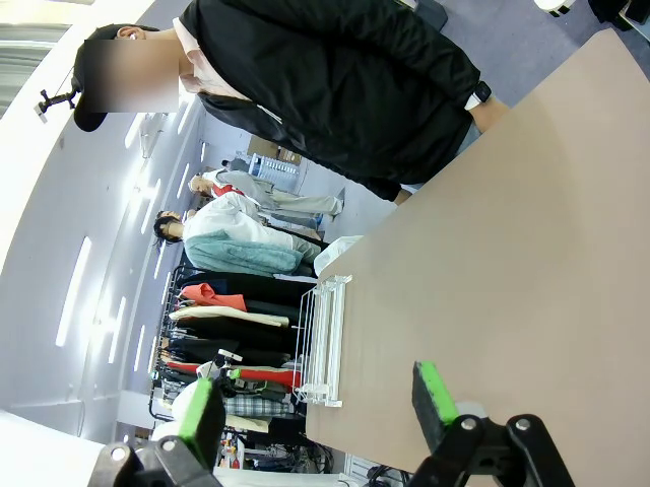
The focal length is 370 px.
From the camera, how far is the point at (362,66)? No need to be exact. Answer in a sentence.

From where the picture was taken, the point at (362,66) is about 22 in away.

